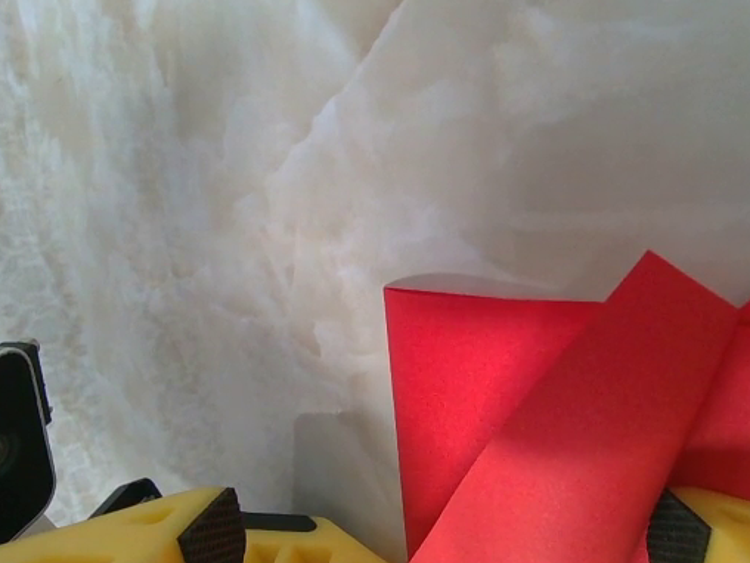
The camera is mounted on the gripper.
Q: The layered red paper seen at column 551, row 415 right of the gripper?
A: Yes
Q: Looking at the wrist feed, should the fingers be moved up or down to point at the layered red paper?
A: Up
